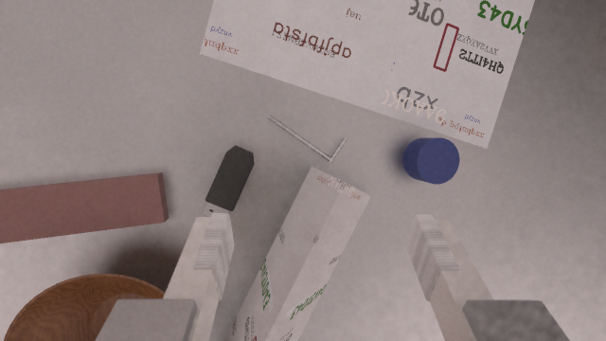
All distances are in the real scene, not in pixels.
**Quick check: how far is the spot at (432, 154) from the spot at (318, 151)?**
about 2.9 in

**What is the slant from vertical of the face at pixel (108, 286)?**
about 41 degrees

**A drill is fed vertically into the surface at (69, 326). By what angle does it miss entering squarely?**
about 49 degrees

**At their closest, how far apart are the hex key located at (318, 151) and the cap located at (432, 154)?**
about 1.7 in

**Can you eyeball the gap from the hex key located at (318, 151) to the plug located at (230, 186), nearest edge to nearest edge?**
about 0.9 in

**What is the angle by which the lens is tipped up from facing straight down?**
about 11 degrees

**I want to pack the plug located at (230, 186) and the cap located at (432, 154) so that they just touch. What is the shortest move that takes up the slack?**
about 4.1 in

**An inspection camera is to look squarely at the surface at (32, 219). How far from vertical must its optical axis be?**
about 0 degrees

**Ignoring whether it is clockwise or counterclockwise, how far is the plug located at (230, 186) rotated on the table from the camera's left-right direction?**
about 65 degrees

